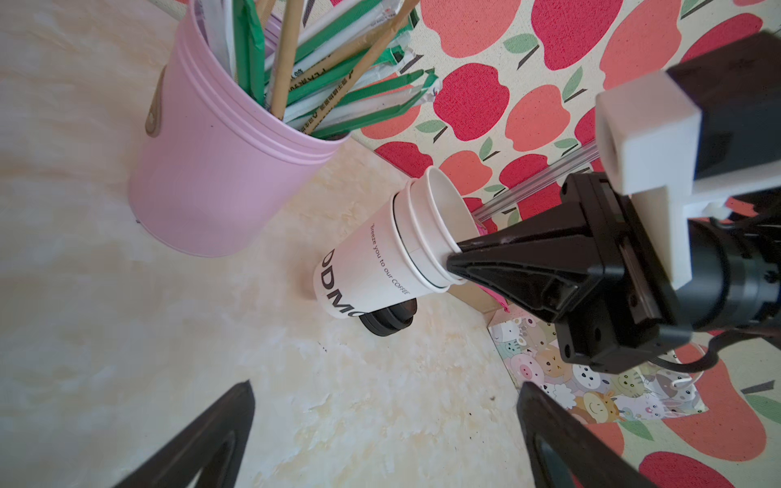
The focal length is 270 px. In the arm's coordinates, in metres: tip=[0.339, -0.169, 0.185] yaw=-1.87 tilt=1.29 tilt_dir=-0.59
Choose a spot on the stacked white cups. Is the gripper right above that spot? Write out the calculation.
Stacked white cups: at (381, 271)
Where the gripper would land: (202, 444)
Offset right in the picture ≈ 0.051 m
Offset up in the picture ≈ 0.096 m
Picture right, in the arm's axes = (cos(yaw), sin(yaw)) = (cos(-1.87), sin(-1.87)) = (-0.295, -0.956)
Picture up, in the arm's axes = (-sin(yaw), cos(yaw)) = (0.956, -0.295)
Move = offset right × picture right + offset up × picture up = 0.051 × (-0.295, -0.956) + 0.096 × (0.956, -0.295) = (0.077, -0.077) m
Target = tip + move = (0.339, -0.169) + (0.077, -0.077) = (0.416, -0.246) m
Length of the move = √(0.077² + (-0.077)²) = 0.109 m
Lined up (within 0.02 m)? 0.109 ≥ 0.02, so no
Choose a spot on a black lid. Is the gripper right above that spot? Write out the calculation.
Black lid: at (387, 324)
Where the gripper would land: (202, 444)
Offset right in the picture ≈ 0.160 m
Offset up in the picture ≈ 0.123 m
Picture right, in the arm's axes = (cos(yaw), sin(yaw)) = (cos(-1.87), sin(-1.87)) = (-0.295, -0.956)
Picture up, in the arm's axes = (-sin(yaw), cos(yaw)) = (0.956, -0.295)
Move = offset right × picture right + offset up × picture up = 0.160 × (-0.295, -0.956) + 0.123 × (0.956, -0.295) = (0.070, -0.189) m
Target = tip + move = (0.339, -0.169) + (0.070, -0.189) = (0.409, -0.358) m
Length of the move = √(0.070² + (-0.189)²) = 0.202 m
Lined up (within 0.02 m)? 0.202 ≥ 0.02, so no
